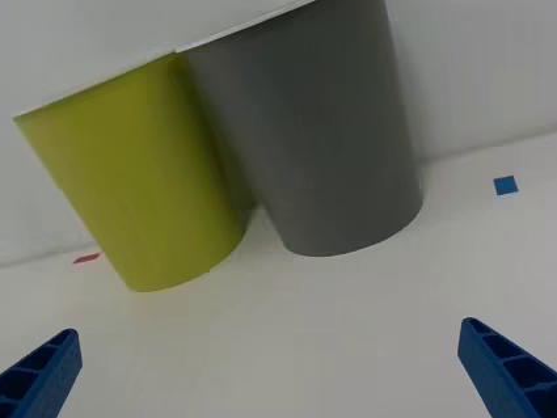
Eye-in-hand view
The gray bin — how wide is it in reality?
[1] 0.269 m [2] 0.157 m [3] 0.054 m [4] 0.092 m
2
camera to the gray bin distance pls
[1] 0.271 m [2] 0.433 m
2
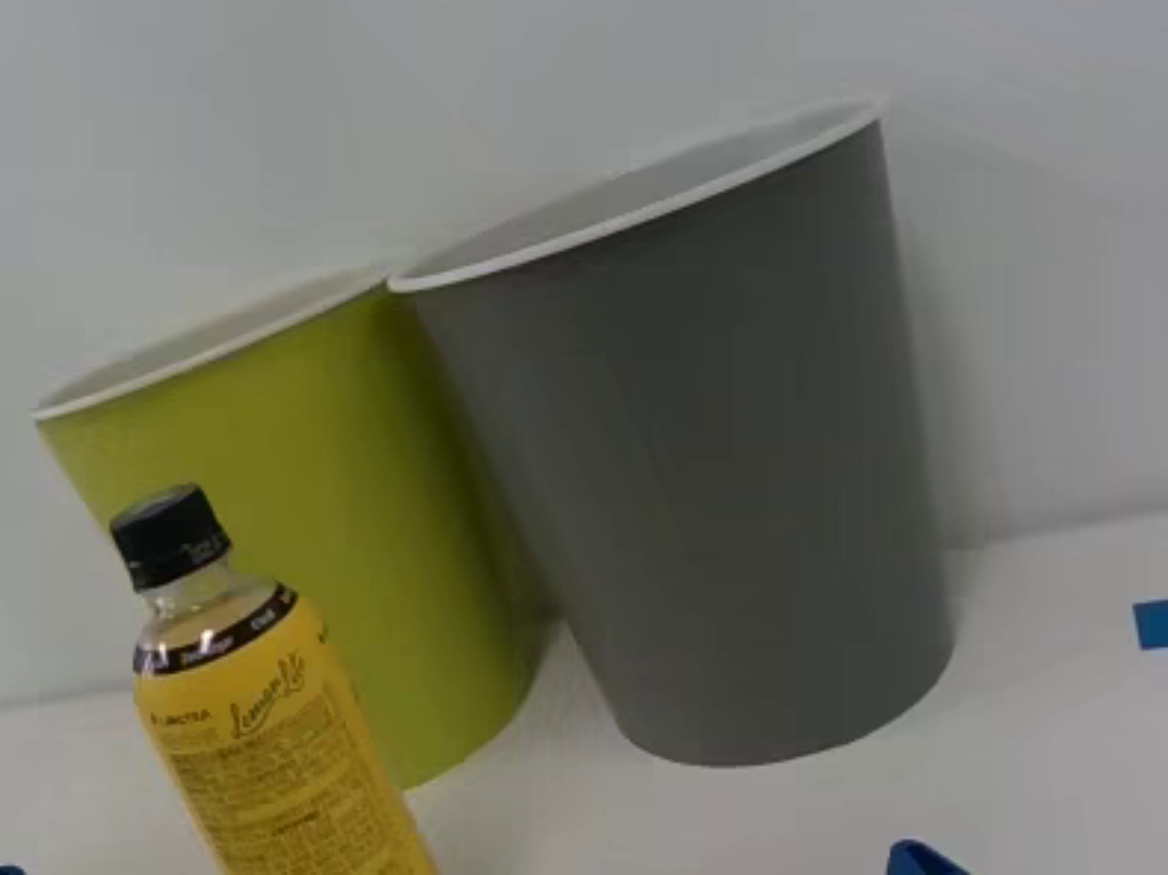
camera to the bottle distance pls
[1] 0.196 m [2] 0.340 m [3] 0.065 m [4] 0.113 m
2
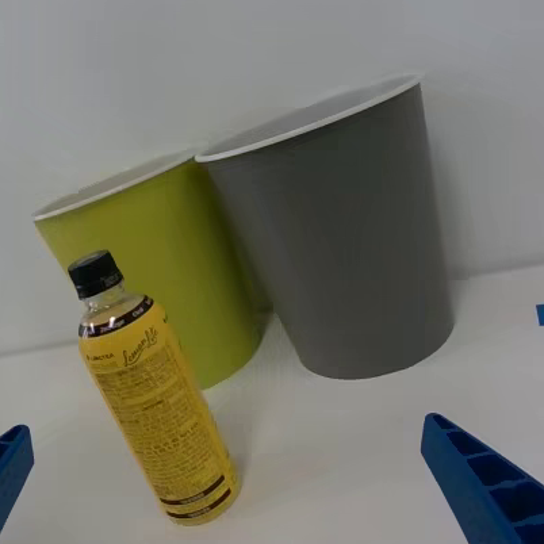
camera to the gray bin distance pls
[1] 0.593 m [2] 0.410 m
2
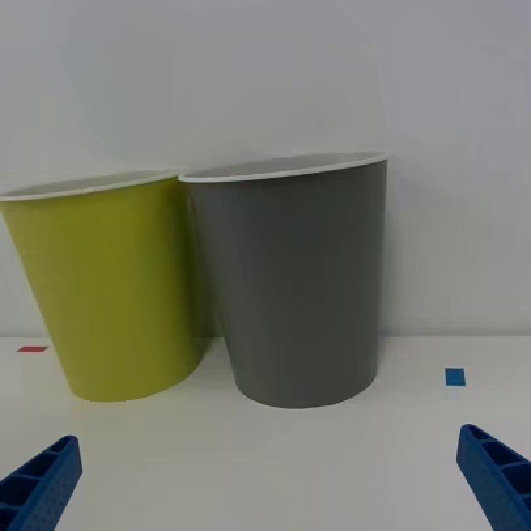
camera to the gray bin distance pls
[1] 0.772 m [2] 0.446 m [3] 0.258 m
2
